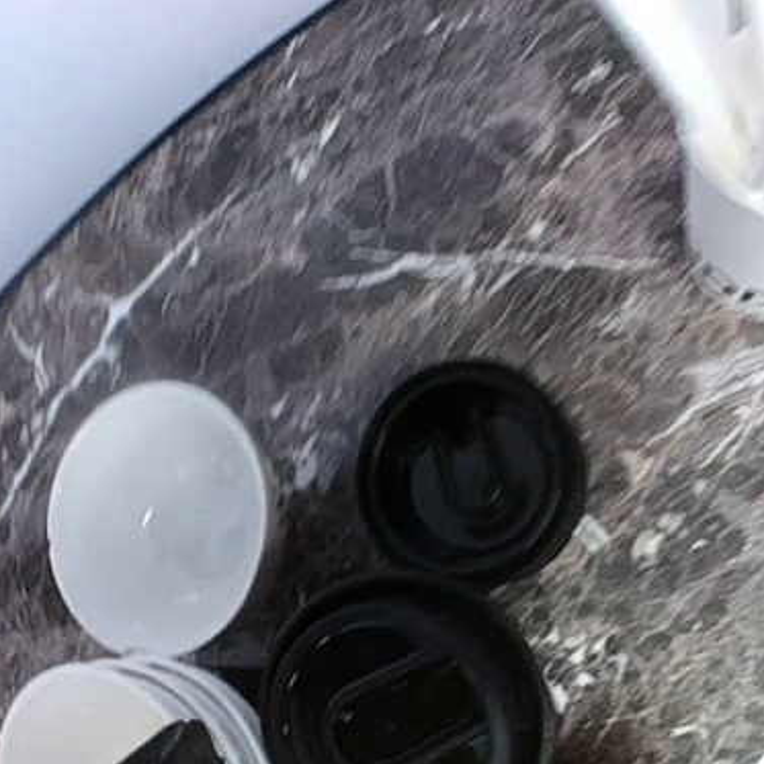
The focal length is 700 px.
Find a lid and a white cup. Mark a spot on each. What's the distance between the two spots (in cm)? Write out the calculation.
Lid: pixel (472, 488), depth ≈ 28.1 cm
White cup: pixel (162, 519), depth ≈ 30.6 cm
Offset in the image plane ≈ 14.9 cm
Depth offset = 30.6 − 28.1 = 2.5 cm
Total distance = √(offset in the image plane² + depth offset²) = √(14.9² + 2.5²) = 15.1 cm
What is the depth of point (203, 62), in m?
0.41
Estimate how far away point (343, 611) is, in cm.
18.6
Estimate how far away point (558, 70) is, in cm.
36.8
